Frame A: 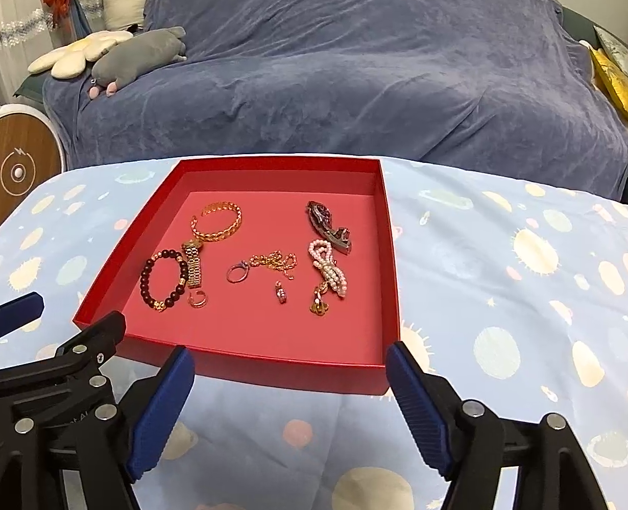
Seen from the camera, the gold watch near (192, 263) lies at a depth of 29 cm.
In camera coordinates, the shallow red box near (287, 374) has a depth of 19 cm.
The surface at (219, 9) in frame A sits 107 cm from the camera.
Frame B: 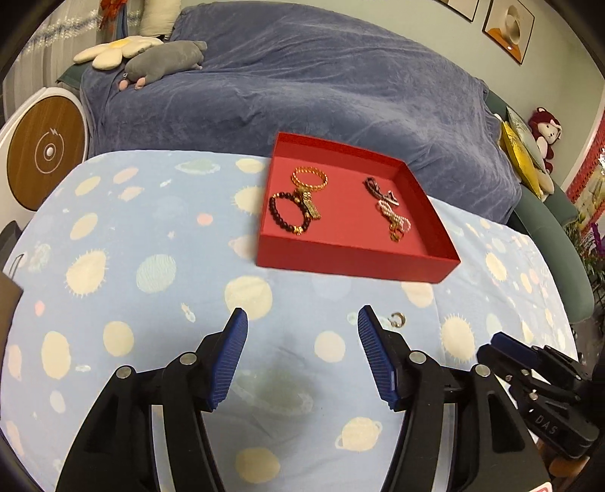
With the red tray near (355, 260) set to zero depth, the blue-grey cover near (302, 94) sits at 48 cm.
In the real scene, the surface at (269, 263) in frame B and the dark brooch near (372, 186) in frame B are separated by 25 cm, point to point.
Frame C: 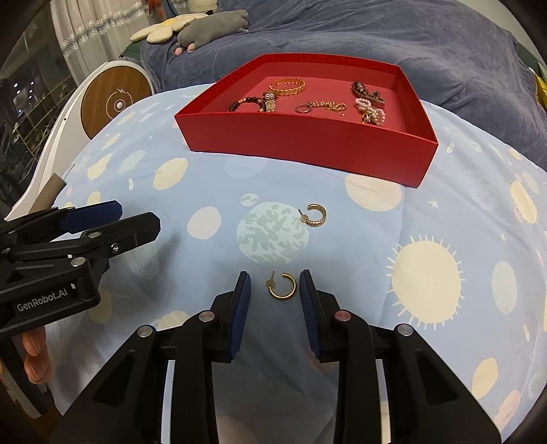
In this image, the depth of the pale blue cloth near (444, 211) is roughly 14 cm.
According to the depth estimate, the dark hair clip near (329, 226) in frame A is 32 cm from the camera.
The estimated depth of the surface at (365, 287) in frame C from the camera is 12 cm.
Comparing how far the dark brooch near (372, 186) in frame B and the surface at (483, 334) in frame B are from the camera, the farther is the dark brooch near (372, 186) in frame B.
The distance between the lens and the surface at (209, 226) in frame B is 26 cm.
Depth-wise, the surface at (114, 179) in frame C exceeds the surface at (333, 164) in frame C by 5 cm.
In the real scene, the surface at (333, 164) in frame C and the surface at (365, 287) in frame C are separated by 10 cm, point to point.
